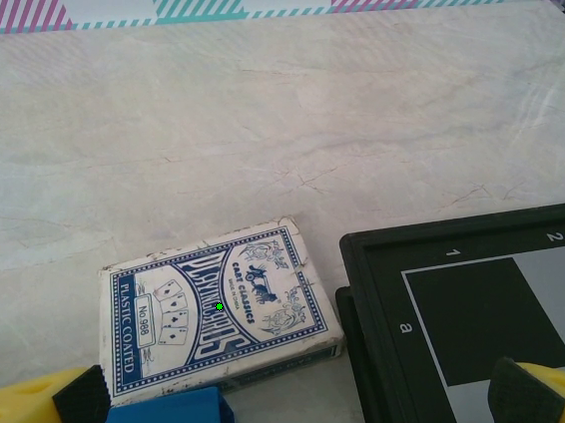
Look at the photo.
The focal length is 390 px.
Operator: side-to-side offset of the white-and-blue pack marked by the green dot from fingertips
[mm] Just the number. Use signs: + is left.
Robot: 32
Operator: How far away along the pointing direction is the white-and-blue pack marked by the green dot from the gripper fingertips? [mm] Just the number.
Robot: 61
